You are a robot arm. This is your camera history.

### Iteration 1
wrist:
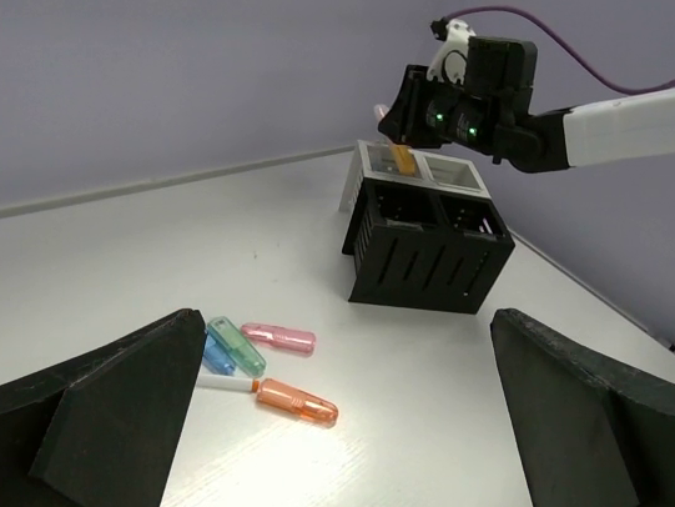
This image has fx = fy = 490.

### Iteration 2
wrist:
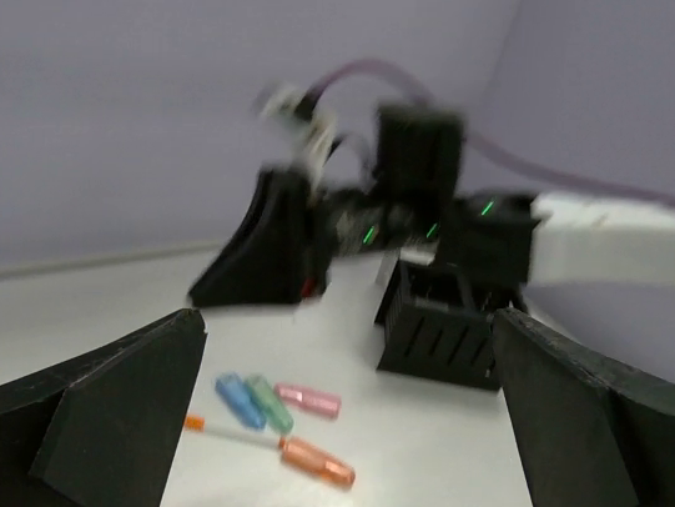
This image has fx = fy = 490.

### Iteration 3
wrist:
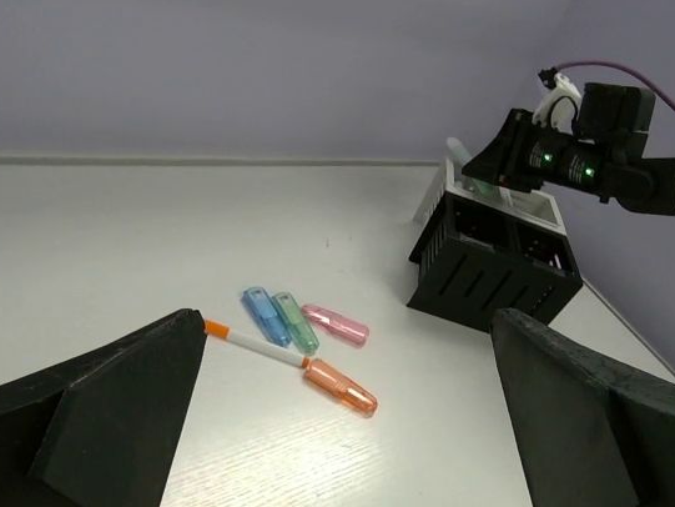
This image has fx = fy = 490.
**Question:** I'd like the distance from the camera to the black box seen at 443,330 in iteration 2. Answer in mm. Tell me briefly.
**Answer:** Estimated at 637 mm.

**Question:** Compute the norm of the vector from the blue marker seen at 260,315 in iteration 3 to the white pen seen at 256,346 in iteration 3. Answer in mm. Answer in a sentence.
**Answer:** They're about 41 mm apart.

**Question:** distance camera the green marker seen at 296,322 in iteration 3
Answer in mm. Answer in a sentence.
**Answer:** I'd estimate 562 mm.

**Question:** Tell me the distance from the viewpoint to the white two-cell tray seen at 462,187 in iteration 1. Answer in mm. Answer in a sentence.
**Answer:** It's roughly 683 mm from the lens.

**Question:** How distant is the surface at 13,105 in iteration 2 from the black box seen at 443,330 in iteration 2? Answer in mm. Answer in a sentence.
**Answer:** I'd say 591 mm.

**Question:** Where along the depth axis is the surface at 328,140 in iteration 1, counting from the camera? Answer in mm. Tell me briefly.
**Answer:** Somewhere near 983 mm.

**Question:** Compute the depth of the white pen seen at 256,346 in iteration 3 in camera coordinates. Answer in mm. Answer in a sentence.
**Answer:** Its depth is about 528 mm.

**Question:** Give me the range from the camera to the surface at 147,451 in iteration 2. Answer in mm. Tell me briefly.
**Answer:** 116 mm.

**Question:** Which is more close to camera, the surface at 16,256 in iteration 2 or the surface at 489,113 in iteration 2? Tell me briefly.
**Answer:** The surface at 16,256 in iteration 2, I think.

